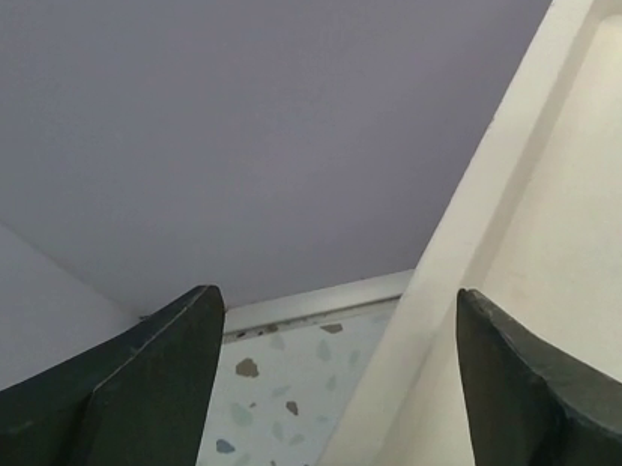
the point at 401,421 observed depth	16.7 centimeters.
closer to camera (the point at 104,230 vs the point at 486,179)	The point at 486,179.
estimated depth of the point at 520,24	27.7 centimeters.
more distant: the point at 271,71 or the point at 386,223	The point at 386,223.
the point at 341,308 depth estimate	48.2 centimeters.
